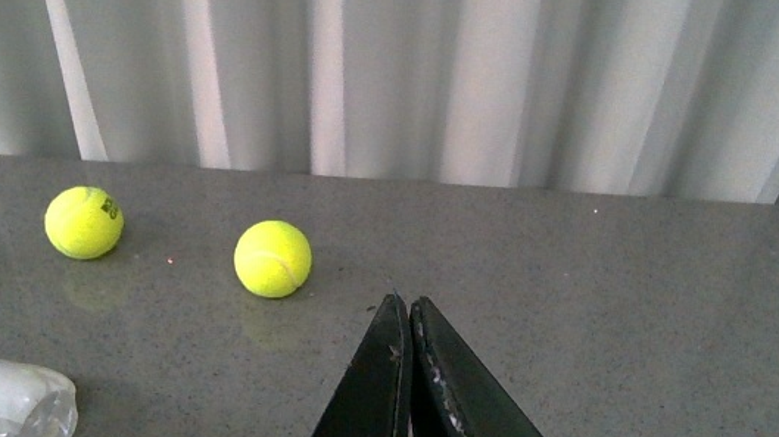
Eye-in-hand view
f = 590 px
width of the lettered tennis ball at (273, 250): 7 centimeters
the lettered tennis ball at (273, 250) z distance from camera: 50 centimeters
